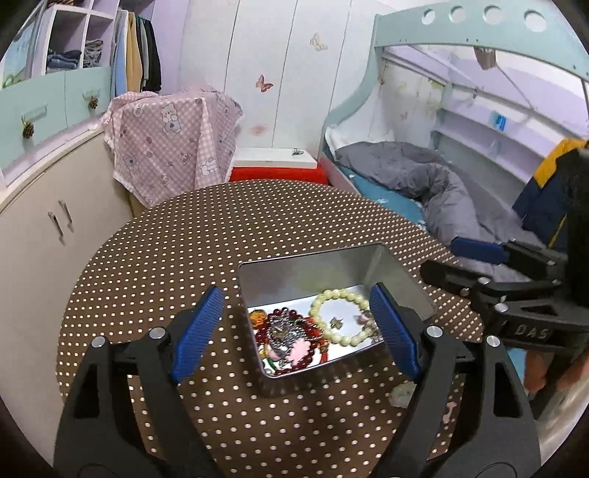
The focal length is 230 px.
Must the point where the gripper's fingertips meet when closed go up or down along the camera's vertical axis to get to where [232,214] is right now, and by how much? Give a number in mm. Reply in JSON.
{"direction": "up", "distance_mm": 56}

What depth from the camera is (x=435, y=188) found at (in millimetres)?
973

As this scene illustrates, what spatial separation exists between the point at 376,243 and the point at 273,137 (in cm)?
156.3

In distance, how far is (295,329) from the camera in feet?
0.613

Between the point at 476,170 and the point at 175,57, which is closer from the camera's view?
the point at 175,57

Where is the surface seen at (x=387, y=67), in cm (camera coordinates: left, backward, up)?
(-72.8, -136.9, 127.7)

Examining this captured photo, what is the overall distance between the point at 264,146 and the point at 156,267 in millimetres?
1541

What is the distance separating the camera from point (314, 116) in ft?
5.092

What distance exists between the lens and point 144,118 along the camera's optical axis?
0.710 metres

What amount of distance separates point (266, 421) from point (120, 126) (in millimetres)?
1074

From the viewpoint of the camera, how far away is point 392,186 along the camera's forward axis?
1170 millimetres

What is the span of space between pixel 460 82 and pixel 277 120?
171.4cm

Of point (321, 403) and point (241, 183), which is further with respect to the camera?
point (241, 183)

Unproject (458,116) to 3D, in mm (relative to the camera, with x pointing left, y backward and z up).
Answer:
(-1435, -1449, 991)

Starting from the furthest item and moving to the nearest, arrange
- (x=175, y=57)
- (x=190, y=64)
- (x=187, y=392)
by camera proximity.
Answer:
1. (x=190, y=64)
2. (x=175, y=57)
3. (x=187, y=392)

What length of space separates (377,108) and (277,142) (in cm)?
86.7

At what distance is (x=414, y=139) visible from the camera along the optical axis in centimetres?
179.4

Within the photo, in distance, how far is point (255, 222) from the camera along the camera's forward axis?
32.3 centimetres

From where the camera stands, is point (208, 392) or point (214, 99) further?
point (214, 99)

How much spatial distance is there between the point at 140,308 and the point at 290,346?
15.3 cm

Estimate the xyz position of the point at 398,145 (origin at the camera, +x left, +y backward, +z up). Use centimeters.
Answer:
(-74.5, -145.2, 59.5)

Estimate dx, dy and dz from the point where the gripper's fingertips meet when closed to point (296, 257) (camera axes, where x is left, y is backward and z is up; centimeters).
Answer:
(-0.1, -5.2, 1.1)

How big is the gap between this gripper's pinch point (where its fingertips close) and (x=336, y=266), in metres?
0.084

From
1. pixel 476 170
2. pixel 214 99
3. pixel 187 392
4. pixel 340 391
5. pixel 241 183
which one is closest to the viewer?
pixel 187 392

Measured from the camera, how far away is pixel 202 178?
2.820 feet

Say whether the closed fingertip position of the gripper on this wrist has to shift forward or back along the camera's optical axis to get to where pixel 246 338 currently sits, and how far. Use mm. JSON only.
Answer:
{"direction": "forward", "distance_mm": 52}

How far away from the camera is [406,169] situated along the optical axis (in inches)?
45.67
